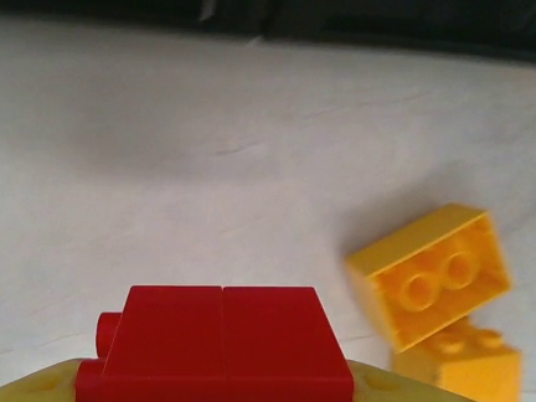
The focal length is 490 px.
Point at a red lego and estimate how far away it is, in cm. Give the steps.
Location: (218, 388)
Opposite edges: (77, 393), (351, 393)
Apparent size = 351 - 77 = 274 px
Physical size ~ 4.2 cm
Distance = focal length * physical size / apparent size = 490 * 4.2 / 274 = 7.5 cm
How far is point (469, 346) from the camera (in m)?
0.17
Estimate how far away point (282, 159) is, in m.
0.17
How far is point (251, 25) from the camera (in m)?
0.13
